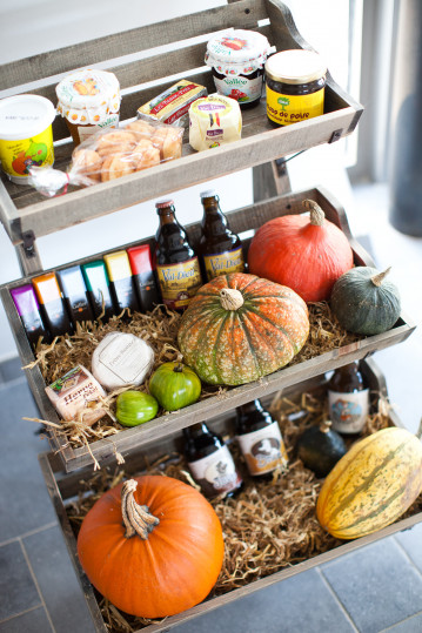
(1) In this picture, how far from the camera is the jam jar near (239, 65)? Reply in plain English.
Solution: The estimated depth of the jam jar near (239, 65) from the camera is 1.42 m.
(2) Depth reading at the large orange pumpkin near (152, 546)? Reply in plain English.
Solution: Measured from the camera, the large orange pumpkin near (152, 546) is 1.50 m away.
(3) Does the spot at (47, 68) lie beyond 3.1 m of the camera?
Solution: No
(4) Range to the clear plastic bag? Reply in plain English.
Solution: The distance from the camera to the clear plastic bag comes out to 1.35 m.
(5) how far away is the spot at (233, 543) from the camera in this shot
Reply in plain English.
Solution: The depth at the spot at (233, 543) is 1.67 m.
